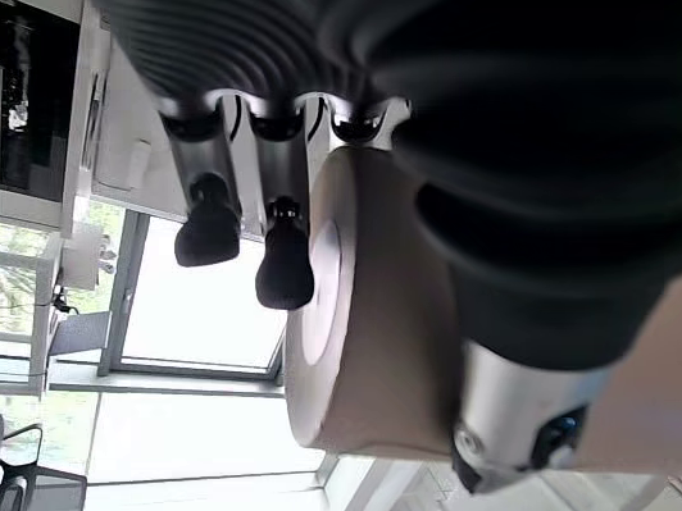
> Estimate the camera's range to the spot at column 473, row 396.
About 8.5 cm from the camera.
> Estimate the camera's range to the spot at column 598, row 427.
About 11.4 cm from the camera.
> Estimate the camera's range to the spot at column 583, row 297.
About 6.1 cm from the camera.
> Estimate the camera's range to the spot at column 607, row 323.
About 6.7 cm from the camera.
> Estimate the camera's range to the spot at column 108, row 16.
About 8.9 cm from the camera.
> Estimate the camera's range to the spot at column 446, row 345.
About 9.6 cm from the camera.
